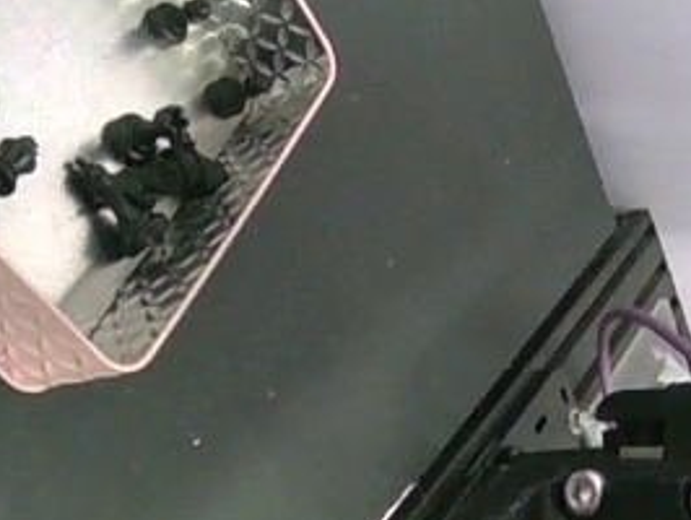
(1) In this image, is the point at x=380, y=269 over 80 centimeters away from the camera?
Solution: no
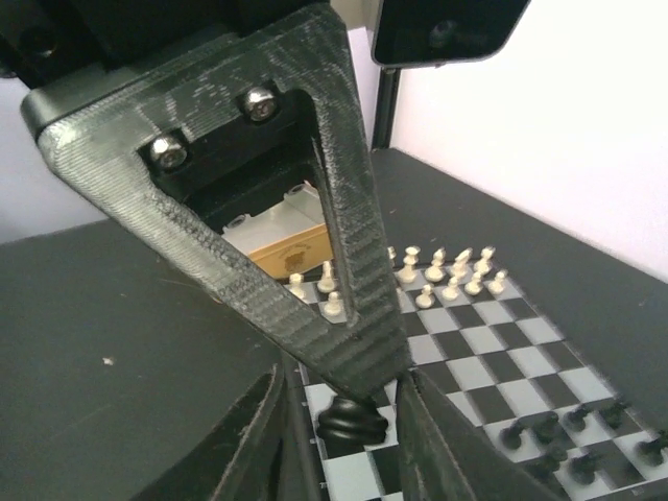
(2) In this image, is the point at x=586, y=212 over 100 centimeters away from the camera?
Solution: no
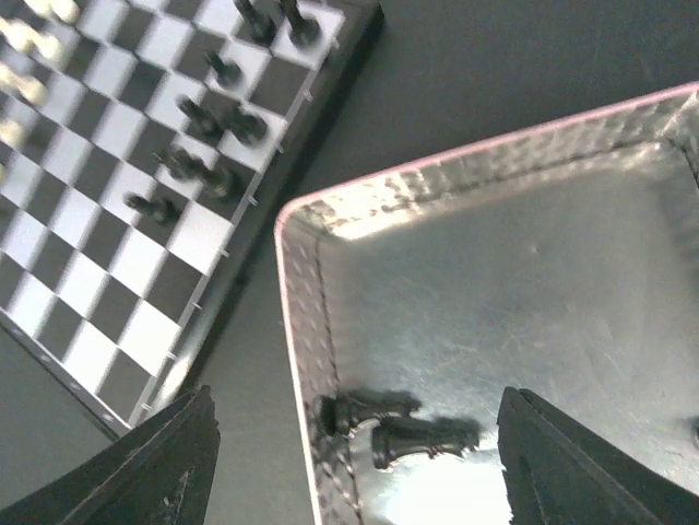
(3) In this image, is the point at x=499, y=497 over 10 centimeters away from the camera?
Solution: yes
